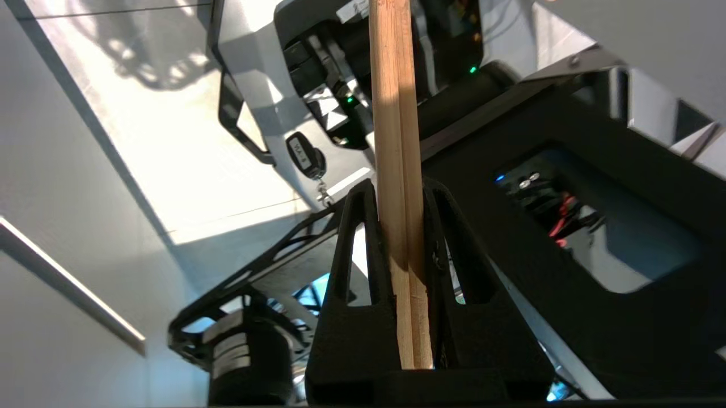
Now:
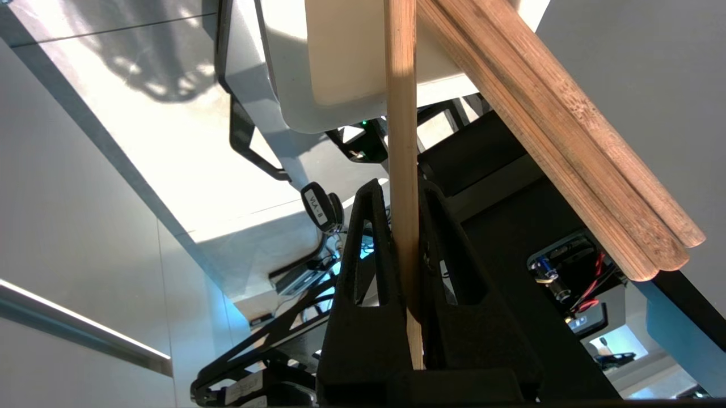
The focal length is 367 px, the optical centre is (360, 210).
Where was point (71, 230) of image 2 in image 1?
[54, 189]
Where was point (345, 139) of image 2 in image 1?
[328, 126]
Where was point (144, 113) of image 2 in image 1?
[135, 99]
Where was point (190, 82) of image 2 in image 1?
[181, 71]
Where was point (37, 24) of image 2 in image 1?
[38, 1]
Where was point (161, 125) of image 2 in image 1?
[150, 113]
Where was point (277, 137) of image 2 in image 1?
[264, 114]
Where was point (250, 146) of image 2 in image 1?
[238, 123]
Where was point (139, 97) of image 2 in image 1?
[130, 82]
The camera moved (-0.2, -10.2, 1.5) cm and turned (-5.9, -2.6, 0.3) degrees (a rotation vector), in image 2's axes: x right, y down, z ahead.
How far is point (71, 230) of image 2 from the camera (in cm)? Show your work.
Match in image 1: (54, 189)
Lens distortion: small
Without the rotation = (54, 189) rotated by (5.9, 2.6, -0.3) degrees = (78, 154)
Shift in y = 154 - 230 = -76 px
Pixels from centre = 154 - 210 = -56 px
Depth = (focal length * move down - pixels from centre * move ahead) / shift = (367 * (-10.2) - (-56) * 1.5) / (-76) = (-3743.4 - (-84)) / (-76) = -3659.4 / (-76) = 48.1 cm
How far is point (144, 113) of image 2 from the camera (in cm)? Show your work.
Match in image 1: (135, 99)
Lens distortion: small
Without the rotation = (135, 99) rotated by (5.9, 2.6, -0.3) degrees = (149, 61)
Shift in y = 61 - 113 = -52 px
Pixels from centre = 61 - 210 = -149 px
Depth = (focal length * move down - pixels from centre * move ahead) / shift = (367 * (-10.2) - (-149) * 1.5) / (-52) = (-3743.4 - (-223.5)) / (-52) = -3519.9 / (-52) = 67.7 cm
